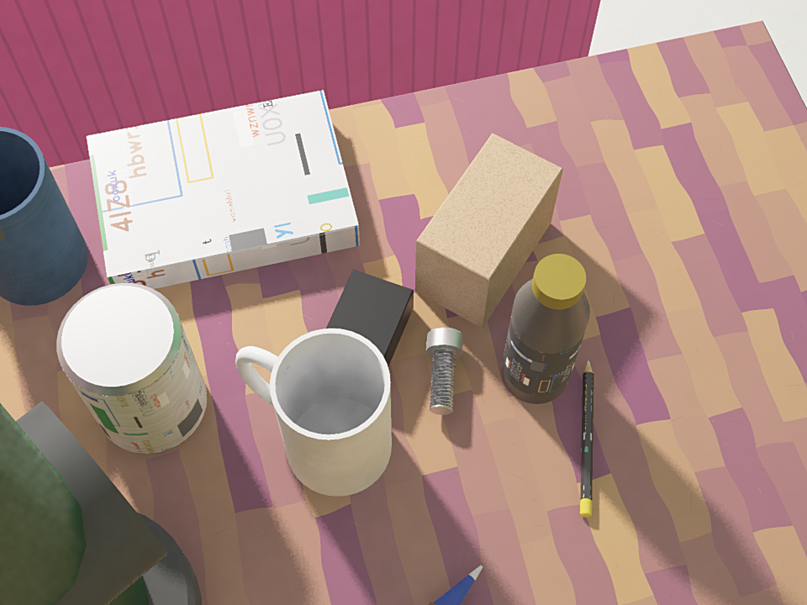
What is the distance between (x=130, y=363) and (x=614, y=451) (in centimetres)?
32.0

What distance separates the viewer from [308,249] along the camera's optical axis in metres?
0.82

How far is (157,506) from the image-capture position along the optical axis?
751mm

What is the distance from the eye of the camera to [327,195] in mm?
825

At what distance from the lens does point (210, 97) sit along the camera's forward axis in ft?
4.30

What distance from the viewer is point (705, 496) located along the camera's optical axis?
0.75 metres

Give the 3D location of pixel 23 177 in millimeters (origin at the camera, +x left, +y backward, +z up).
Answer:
(262, -796, 86)

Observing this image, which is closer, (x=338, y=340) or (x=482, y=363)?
(x=338, y=340)

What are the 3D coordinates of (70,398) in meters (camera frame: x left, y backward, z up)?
(0.226, -0.785, -0.065)

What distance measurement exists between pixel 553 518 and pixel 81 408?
32.4 cm

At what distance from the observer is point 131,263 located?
2.624 feet

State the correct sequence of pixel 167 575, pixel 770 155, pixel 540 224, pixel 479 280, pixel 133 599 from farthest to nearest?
pixel 770 155, pixel 540 224, pixel 479 280, pixel 167 575, pixel 133 599

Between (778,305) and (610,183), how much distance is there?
150 mm

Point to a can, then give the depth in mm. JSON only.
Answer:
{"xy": [133, 367], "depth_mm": 675}

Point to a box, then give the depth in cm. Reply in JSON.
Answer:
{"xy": [486, 229], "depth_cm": 76.0}

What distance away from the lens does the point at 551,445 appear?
2.526ft

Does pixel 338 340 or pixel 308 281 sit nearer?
pixel 338 340

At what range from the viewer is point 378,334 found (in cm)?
77.3

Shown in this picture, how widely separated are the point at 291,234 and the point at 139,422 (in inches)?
7.00
